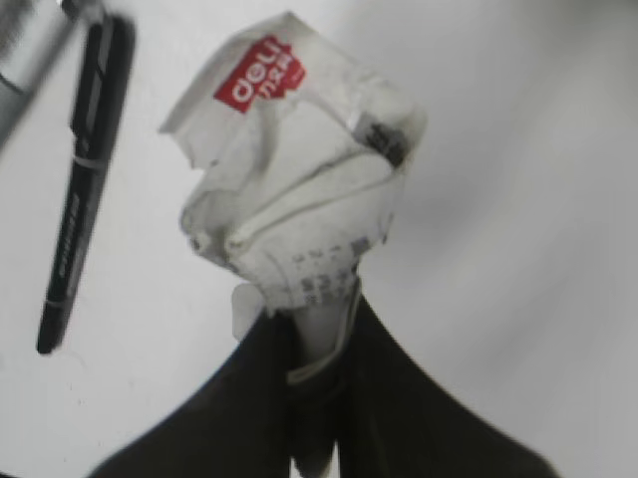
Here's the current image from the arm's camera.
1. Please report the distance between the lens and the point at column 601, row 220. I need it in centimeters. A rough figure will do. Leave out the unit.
21
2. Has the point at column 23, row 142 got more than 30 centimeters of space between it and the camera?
no
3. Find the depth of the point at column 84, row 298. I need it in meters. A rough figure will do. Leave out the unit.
0.22
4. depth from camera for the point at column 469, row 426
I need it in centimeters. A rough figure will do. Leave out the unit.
7
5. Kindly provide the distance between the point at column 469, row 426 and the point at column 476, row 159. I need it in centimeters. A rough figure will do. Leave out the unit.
14
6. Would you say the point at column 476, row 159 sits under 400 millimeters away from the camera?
yes
